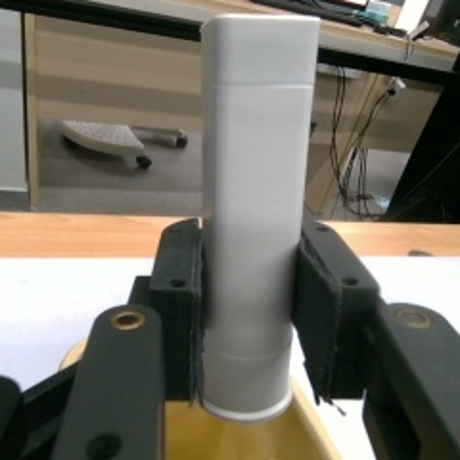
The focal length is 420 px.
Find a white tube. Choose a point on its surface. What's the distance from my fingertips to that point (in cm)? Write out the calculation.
Where the fingertips would meet: pixel (237, 257), depth ≈ 11.4 cm
White tube: pixel (259, 48), depth ≈ 7.7 cm
Ahead = object depth - fingertip depth = 7.7 - 11.4 = -3.7 cm
Right of the fingertips ≈ 0.1 cm
Down from the fingertips ≈ -4.1 cm
Distance = √(ahead² + right² + down²) = √((-3.7)² + 0.1² + (-4.1)²) = 5.5 cm
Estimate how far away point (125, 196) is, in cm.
158.4
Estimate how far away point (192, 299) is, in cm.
7.7
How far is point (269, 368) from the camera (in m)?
0.097
